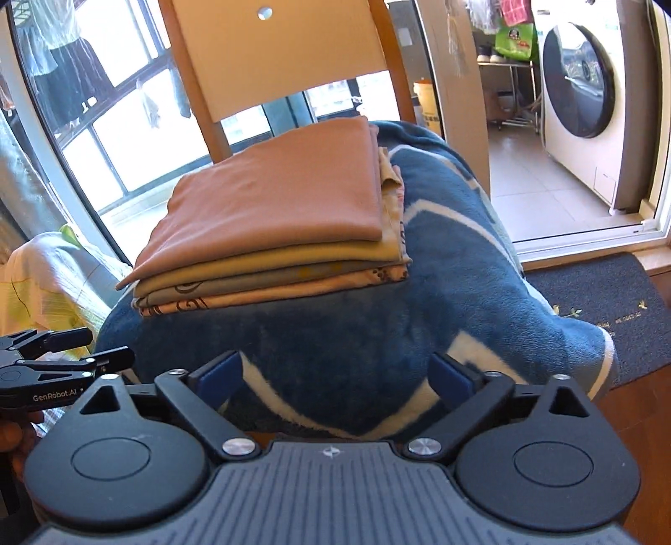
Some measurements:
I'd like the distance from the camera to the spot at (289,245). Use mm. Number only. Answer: 221
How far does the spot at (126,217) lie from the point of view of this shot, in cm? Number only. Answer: 249.8
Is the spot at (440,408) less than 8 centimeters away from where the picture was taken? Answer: no
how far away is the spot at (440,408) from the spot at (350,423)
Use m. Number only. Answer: 0.059
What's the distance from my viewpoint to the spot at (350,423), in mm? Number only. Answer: 191
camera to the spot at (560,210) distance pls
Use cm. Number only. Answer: 93.5
